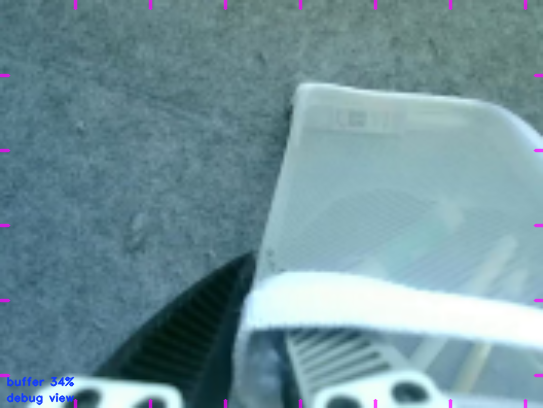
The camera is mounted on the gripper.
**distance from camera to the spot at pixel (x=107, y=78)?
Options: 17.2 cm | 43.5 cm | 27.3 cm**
27.3 cm

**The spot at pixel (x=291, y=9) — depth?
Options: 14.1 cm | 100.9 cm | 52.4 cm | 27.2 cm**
27.2 cm

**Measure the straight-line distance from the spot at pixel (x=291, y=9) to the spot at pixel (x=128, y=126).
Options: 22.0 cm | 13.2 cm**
13.2 cm

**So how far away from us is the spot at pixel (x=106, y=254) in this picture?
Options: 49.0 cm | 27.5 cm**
27.5 cm

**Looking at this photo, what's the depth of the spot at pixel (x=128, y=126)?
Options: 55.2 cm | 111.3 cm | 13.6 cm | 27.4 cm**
27.4 cm

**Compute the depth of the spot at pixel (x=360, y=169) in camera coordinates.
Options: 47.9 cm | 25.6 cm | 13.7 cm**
25.6 cm

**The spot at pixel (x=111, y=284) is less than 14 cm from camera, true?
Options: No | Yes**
No

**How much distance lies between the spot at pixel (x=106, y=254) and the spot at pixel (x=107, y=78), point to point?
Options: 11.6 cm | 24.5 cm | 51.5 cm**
11.6 cm

